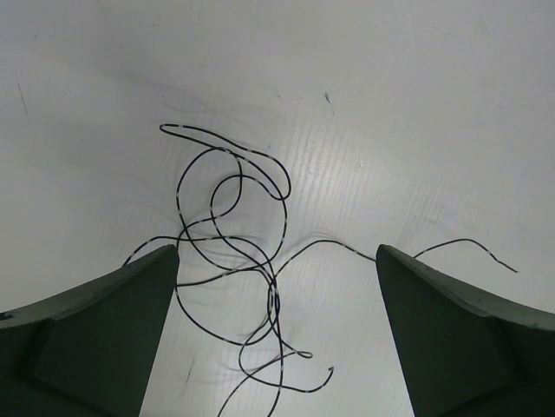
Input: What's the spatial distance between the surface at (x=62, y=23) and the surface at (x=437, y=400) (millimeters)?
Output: 253 mm
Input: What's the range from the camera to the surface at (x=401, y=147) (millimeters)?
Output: 248 mm
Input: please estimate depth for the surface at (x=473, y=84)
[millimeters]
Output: 247 mm
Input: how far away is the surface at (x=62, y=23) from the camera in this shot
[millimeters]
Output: 193 mm
